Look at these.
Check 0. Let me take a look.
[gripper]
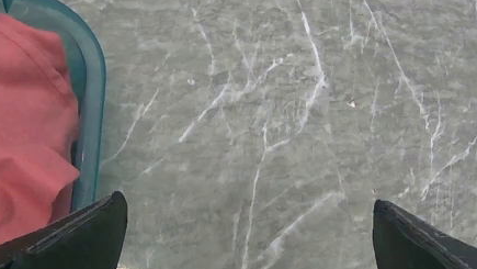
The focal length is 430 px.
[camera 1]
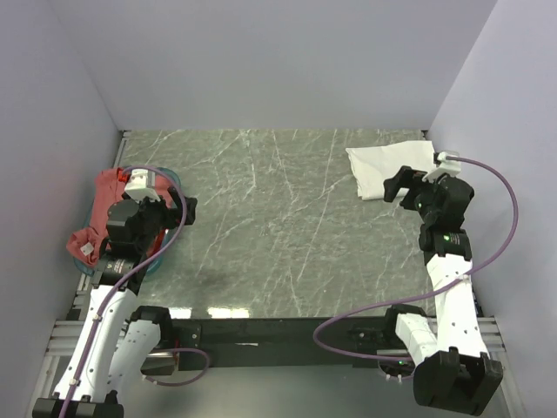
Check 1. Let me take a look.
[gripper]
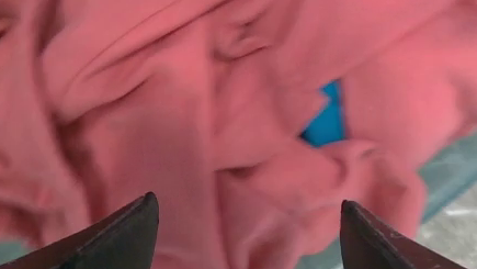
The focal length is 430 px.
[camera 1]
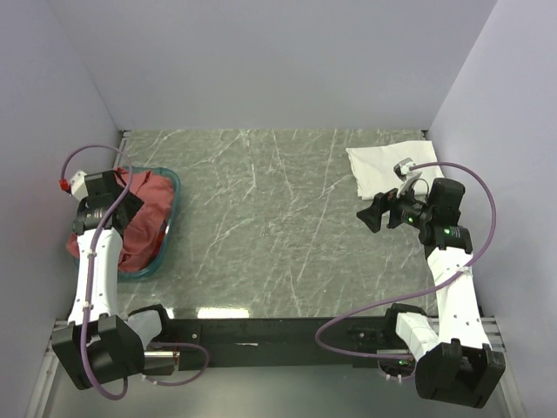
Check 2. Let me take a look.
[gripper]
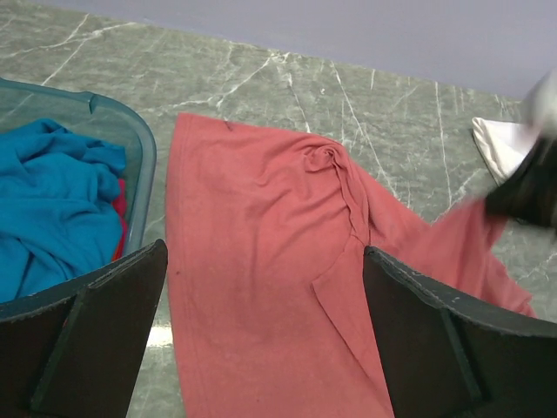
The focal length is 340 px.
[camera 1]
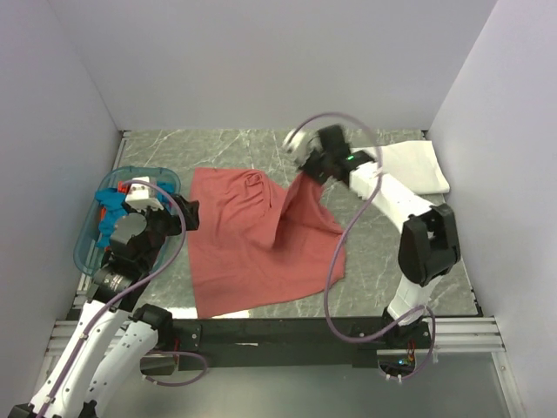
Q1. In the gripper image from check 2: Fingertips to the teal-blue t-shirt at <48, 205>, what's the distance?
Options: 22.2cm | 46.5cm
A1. 22.2cm

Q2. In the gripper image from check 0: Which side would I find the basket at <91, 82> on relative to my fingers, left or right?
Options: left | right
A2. left

